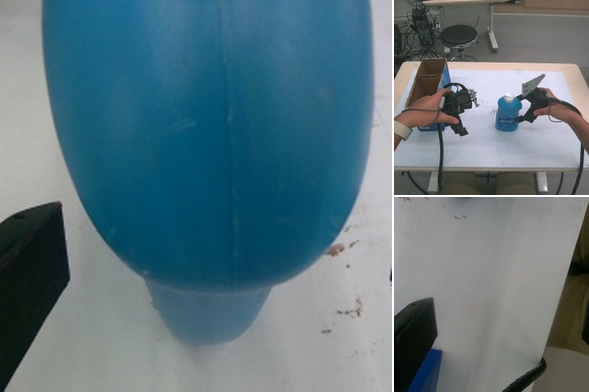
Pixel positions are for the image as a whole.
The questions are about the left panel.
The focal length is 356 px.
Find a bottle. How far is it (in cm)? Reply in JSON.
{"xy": [209, 147], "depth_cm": 4.3}
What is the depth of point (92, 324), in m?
0.186
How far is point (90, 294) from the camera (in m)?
0.193
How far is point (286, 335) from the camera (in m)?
0.182
